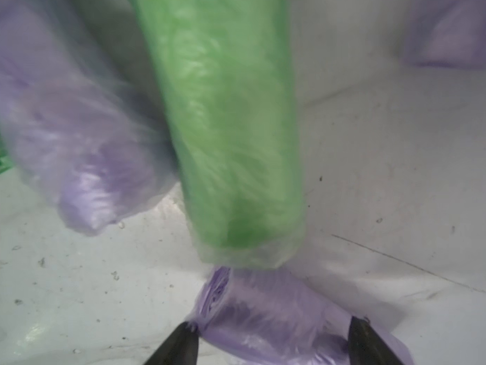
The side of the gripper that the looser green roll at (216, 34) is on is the left.
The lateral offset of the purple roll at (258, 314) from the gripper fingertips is 0.6 centimetres to the left.
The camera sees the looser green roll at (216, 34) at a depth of 5.0 centimetres.
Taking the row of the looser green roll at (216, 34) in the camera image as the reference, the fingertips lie below it.
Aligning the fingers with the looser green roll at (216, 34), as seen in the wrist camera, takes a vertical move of 9.5 centimetres up.
